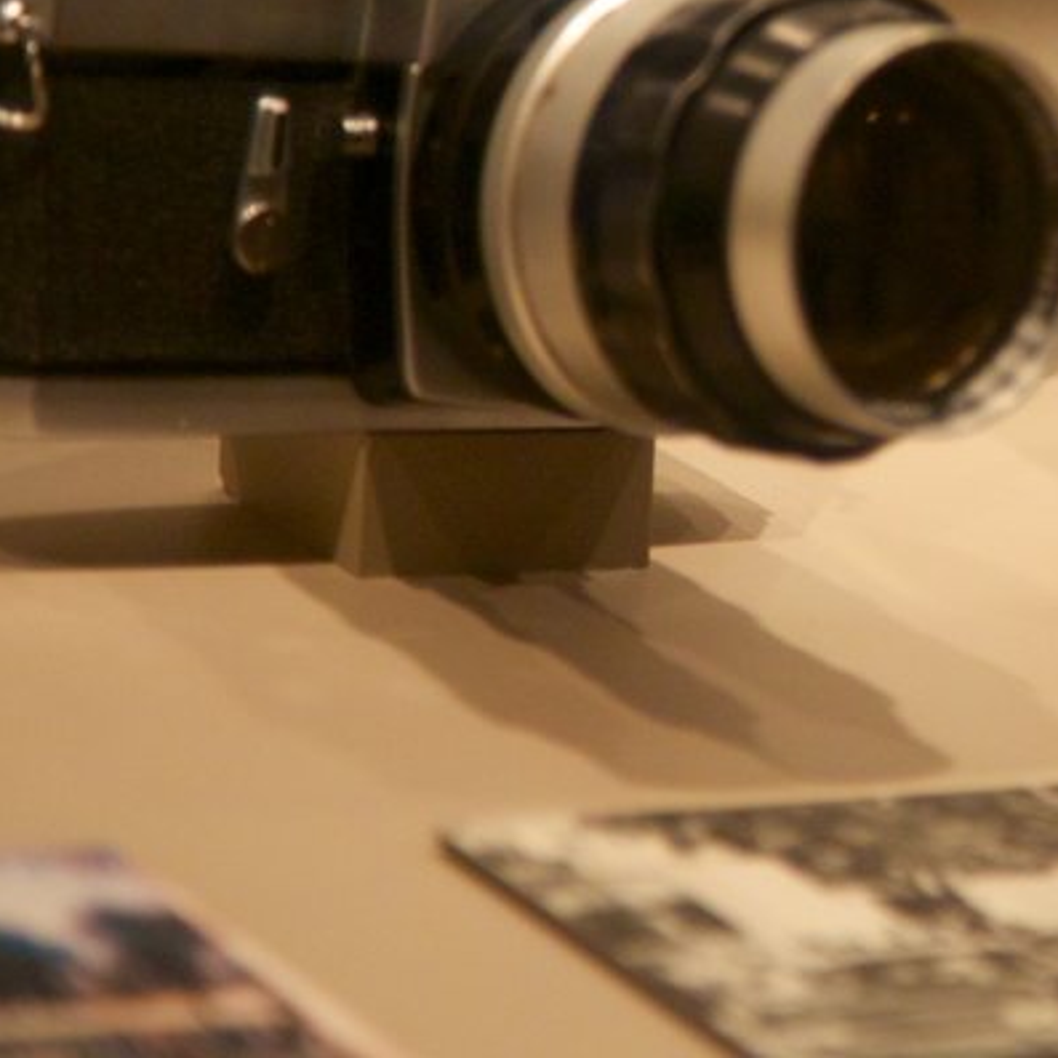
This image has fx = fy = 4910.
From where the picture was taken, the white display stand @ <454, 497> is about 75.5 cm away.
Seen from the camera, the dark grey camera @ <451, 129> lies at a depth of 71.2 cm.
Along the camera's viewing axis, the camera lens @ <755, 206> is 64.4 cm out.
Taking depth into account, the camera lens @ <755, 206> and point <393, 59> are 10.4 cm apart.
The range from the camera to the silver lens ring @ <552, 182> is 68.3 cm.
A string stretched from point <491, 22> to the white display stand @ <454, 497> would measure 8.2 cm.
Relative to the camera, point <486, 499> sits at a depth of 75.8 cm.
